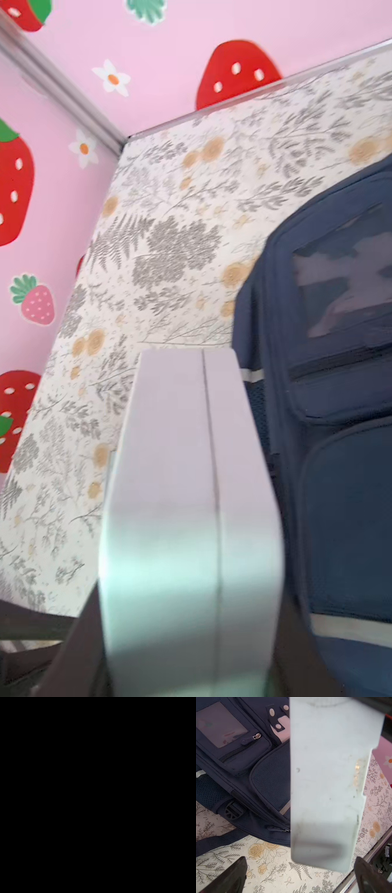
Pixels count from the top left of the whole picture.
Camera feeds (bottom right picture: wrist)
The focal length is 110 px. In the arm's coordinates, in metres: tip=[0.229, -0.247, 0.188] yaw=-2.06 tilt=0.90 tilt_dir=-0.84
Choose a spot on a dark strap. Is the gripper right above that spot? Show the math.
Dark strap: pixel (196, 849)
Spot straight below the gripper: (298, 862)
Gap right in the image ≈ -0.129 m
Gap up in the image ≈ 0.007 m
Image right, in the arm's axes = (cos(yaw), sin(yaw)) = (cos(-2.06), sin(-2.06)) = (-0.470, -0.883)
Image up, in the arm's axes = (-sin(yaw), cos(yaw)) = (0.883, -0.470)
Move = gap right × image right + gap up × image up = -0.129 × (-0.470, -0.883) + 0.007 × (0.883, -0.470) = (0.067, 0.111) m
Goal = tip + move = (0.229, -0.247) + (0.067, 0.111) = (0.296, -0.136) m
Length of the move = √(0.067² + 0.111²) = 0.130 m
Lined up (within 0.02 m)? 0.130 ≥ 0.02, so no
